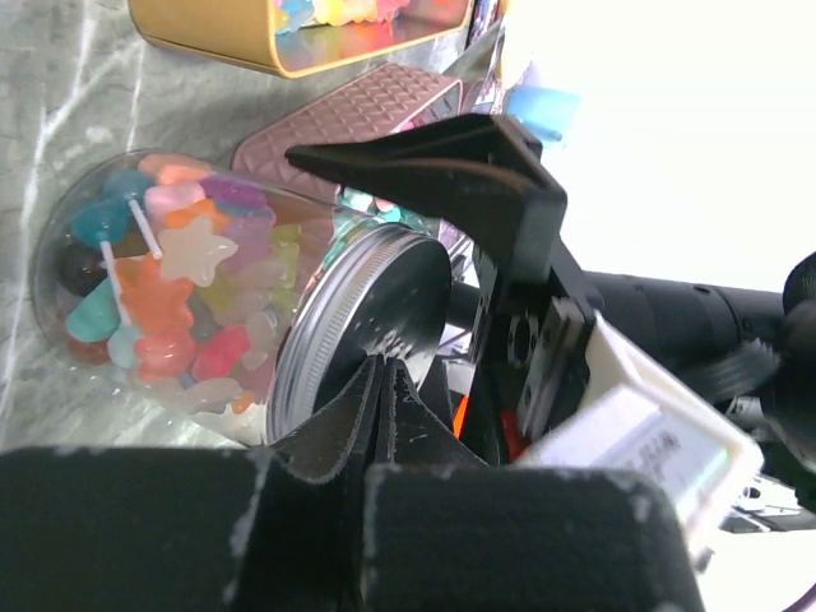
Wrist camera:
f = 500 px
Q1. How far does the silver lid lie from the point of view of this shot?
A1. Around 0.14 m.

Q2. Depth of the jar at (231, 293) from the viewer?
A2. That's 0.13 m.

Q3. How long is the jar at (231, 293) physically?
A3. Looks like 0.13 m.

